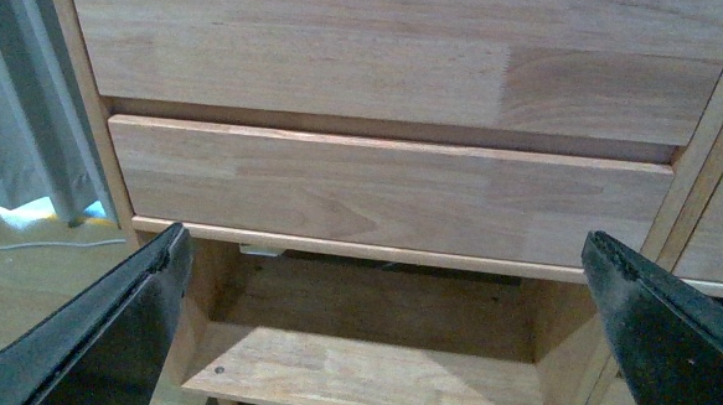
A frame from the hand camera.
Input: my fingertips and the drawer fronts seen at <392, 48>: how far apart?
Output: ~330 millimetres
